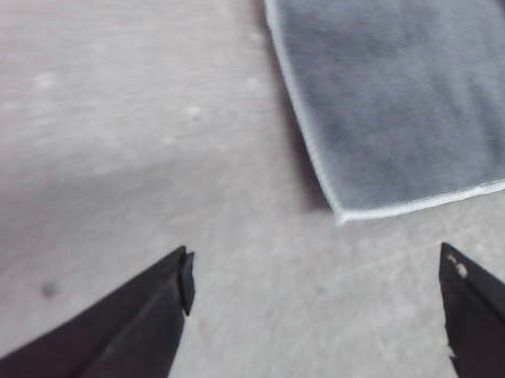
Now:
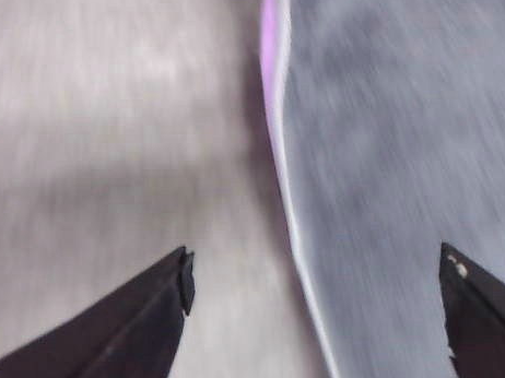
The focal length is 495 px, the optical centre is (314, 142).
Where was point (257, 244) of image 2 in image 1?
[252, 21]
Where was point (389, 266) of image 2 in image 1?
[335, 48]
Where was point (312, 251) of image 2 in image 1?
[285, 31]
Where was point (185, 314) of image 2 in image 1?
on the gripper
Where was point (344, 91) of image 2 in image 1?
out of view
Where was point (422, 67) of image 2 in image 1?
out of view
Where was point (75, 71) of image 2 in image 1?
out of view
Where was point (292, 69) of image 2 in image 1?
out of view
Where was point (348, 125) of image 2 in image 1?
out of view
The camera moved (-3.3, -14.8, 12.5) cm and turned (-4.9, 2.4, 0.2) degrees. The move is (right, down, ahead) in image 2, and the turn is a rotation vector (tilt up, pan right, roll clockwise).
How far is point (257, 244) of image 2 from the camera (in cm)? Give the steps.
Match in image 1: (252, 21)
Lens distortion: small
With the camera's turn undone = (252, 21) rotated by (4.9, -2.4, -0.2) degrees = (228, -26)
Shift in y = -26 - 244 = -270 px
Pixels from centre = -26 - 142 = -168 px
Depth = (focal length * move down - pixels from centre * move ahead) / shift = (495 * (-14.8) - (-168) * 12.5) / (-270) = (-7326 - (-2100)) / (-270) = -5226 / (-270) = 19.4 cm
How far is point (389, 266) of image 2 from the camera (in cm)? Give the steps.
Match in image 1: (335, 48)
Lens distortion: small
With the camera's turn undone = (335, 48) rotated by (4.9, -2.4, -0.2) degrees = (314, 3)
Shift in y = 3 - 266 = -263 px
Pixels from centre = 3 - 142 = -139 px
Depth = (focal length * move down - pixels from centre * move ahead) / shift = (495 * (-14.8) - (-139) * 12.5) / (-263) = (-7326 - (-1737.5)) / (-263) = -5588.5 / (-263) = 21.2 cm
